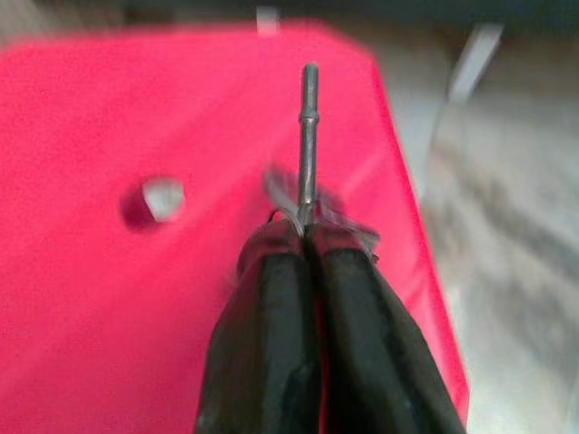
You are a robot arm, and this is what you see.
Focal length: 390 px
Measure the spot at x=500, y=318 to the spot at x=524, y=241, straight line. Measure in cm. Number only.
15.1
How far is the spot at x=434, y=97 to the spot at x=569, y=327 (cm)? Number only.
49.2
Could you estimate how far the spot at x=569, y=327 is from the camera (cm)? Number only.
58.7
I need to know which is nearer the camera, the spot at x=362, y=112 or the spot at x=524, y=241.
spot at x=362, y=112
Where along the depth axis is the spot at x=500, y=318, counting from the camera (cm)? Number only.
59.1
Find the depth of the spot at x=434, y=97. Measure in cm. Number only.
81.1
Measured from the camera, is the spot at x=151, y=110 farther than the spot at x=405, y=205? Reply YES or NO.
YES
